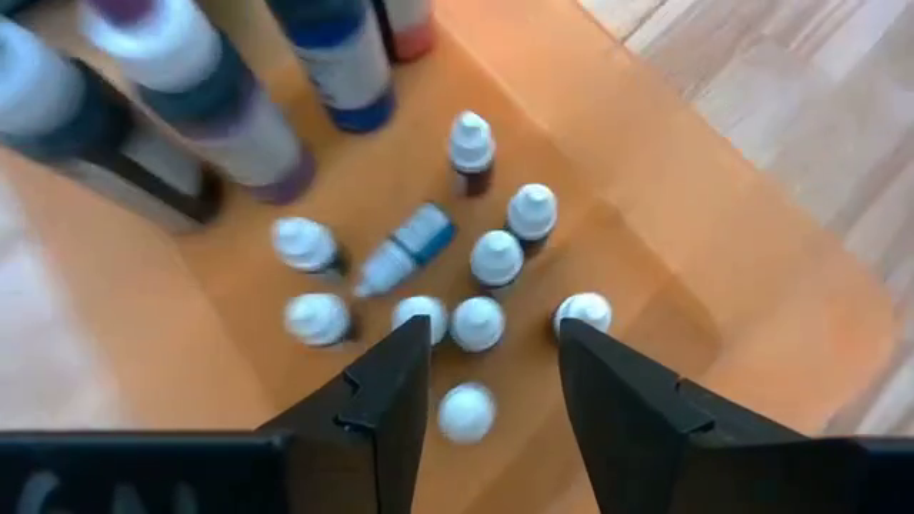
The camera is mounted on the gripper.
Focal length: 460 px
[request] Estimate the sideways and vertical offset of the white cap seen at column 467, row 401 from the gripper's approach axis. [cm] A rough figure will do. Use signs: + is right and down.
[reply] -1, 4
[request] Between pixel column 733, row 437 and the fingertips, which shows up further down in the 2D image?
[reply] pixel column 733, row 437
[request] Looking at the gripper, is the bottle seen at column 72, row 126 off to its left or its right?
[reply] left
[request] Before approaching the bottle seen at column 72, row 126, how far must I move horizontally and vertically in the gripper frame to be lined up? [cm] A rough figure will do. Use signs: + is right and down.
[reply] -13, -5
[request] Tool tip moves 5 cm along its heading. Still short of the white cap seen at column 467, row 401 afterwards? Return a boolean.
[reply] false
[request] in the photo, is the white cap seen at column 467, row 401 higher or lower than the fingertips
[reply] lower
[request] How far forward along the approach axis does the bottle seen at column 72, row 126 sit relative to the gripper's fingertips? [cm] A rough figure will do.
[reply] 4
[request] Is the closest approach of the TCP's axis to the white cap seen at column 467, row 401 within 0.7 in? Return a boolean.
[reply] false
